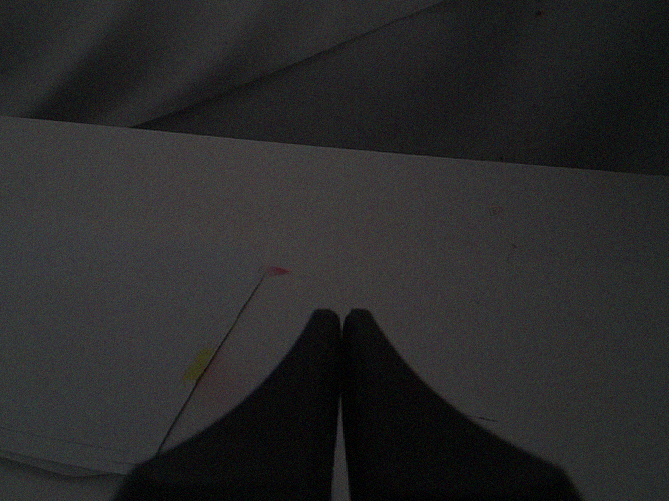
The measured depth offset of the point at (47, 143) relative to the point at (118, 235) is 20.0 centimetres.
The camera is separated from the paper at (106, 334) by 38.5 centimetres.
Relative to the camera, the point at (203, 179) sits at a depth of 61.3 centimetres.
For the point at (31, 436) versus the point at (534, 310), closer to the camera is the point at (31, 436).
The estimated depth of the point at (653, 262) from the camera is 47.3 centimetres.
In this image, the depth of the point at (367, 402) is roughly 7.7 centimetres.
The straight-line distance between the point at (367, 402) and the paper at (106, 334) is 35.7 centimetres.
